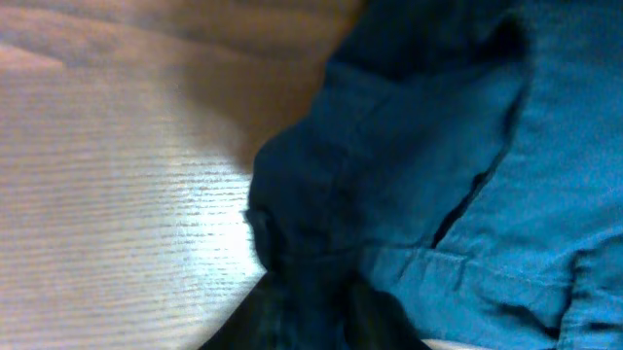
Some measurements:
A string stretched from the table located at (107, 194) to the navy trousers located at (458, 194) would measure 16.7 centimeters.
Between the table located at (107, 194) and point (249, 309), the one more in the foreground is point (249, 309).
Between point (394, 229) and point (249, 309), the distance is 10.2 centimeters.
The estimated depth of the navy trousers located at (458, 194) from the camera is 15.8 centimeters.
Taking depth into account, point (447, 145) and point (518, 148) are 3.8 centimeters apart.
